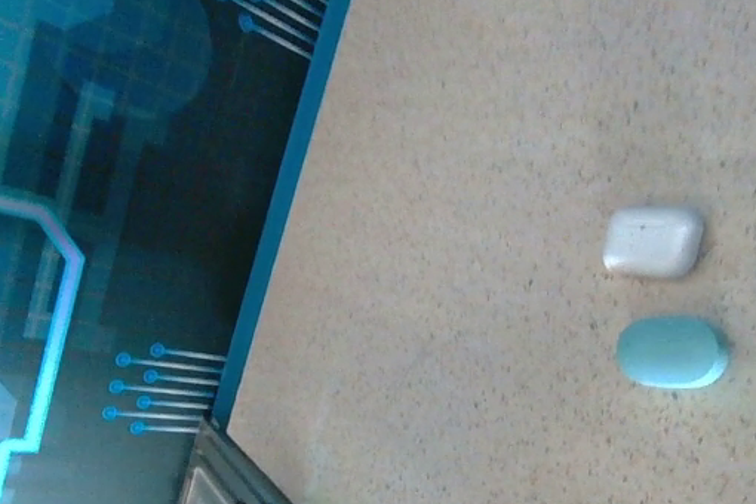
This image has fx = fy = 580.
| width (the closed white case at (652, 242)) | 57 millimeters |
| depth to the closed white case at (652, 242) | 353 millimeters |
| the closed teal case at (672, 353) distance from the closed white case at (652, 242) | 71 millimeters |
